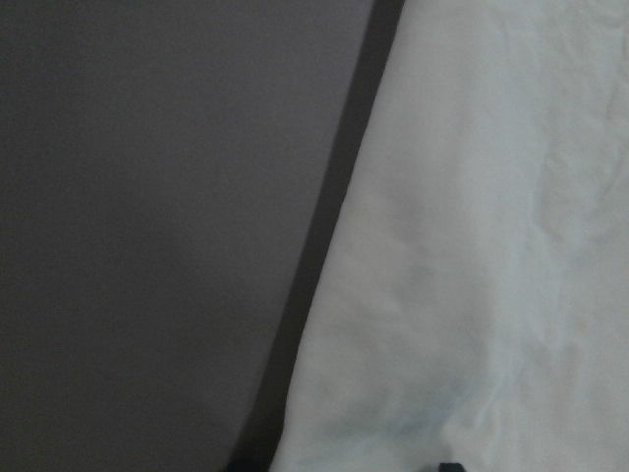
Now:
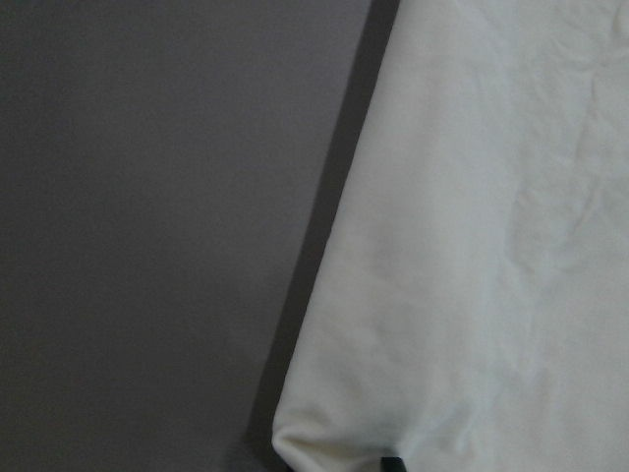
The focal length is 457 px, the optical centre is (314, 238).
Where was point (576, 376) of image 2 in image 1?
[605, 351]
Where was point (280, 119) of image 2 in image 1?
[292, 69]
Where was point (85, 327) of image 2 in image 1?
[82, 292]
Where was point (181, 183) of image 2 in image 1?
[185, 136]
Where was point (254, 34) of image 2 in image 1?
out of view
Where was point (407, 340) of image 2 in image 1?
[429, 309]
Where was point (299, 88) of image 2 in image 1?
[313, 36]
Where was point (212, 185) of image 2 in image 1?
[219, 139]
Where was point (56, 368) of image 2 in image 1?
[50, 335]
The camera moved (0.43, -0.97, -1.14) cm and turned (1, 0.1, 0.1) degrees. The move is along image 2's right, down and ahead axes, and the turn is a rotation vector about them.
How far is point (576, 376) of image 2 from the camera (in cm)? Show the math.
Match in image 1: (605, 351)
Lens distortion: small
With the camera's turn undone = (605, 351) rotated by (-1, -0.1, -0.1) degrees = (605, 359)
Shift in x = 605 - 576 = 29 px
Pixels from centre = 605 - 314 = 291 px
Depth = (focal length × move right - pixels from centre × move ahead) / shift = (457 × 0.43 - 291 × (-1.14)) / 29 = (196.51 - (-331.74)) / 29 = 528.25 / 29 = 18.2 cm
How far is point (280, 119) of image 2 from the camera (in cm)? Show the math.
Match in image 1: (292, 69)
Lens distortion: small
With the camera's turn undone = (292, 69) rotated by (-1, -0.1, -0.1) degrees = (291, 78)
Shift in y = 78 - 119 = -41 px
Pixels from centre = 78 - 238 = -160 px
Depth = (focal length × move down - pixels from centre × move ahead) / shift = (457 × (-0.97) - (-160) × (-1.14)) / (-41) = (-443.29 - 182.4) / (-41) = -625.69 / (-41) = 15.3 cm
